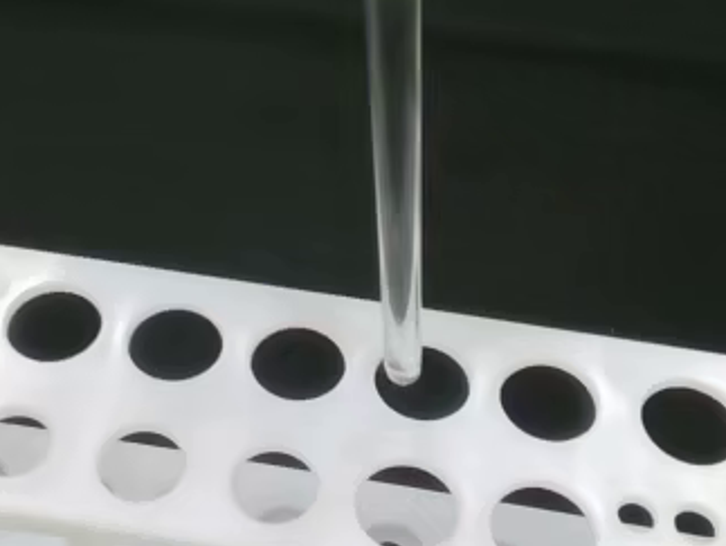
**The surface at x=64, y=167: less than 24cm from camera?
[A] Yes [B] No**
B

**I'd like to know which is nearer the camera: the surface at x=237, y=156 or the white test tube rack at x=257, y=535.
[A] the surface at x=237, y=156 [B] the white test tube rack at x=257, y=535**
B

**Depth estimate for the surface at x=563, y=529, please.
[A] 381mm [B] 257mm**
A

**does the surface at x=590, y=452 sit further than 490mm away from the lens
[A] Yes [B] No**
B

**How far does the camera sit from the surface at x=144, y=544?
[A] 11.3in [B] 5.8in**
A

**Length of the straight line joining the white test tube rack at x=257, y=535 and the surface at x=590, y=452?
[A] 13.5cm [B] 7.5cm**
B

